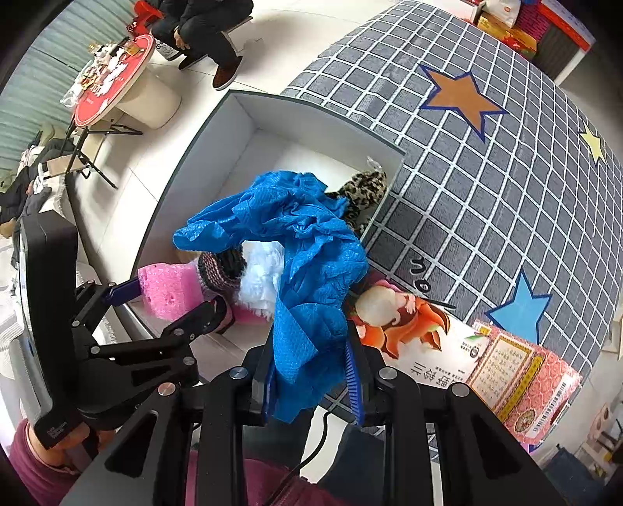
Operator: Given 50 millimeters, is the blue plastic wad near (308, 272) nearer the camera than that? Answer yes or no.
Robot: no
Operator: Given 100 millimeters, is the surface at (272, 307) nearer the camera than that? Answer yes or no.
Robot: no
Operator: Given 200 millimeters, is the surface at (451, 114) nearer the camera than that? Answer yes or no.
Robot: no
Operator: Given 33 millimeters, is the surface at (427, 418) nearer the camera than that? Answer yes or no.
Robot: no
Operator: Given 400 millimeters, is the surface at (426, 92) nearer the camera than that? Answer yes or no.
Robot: yes
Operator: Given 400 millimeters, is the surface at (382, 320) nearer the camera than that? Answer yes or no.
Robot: yes
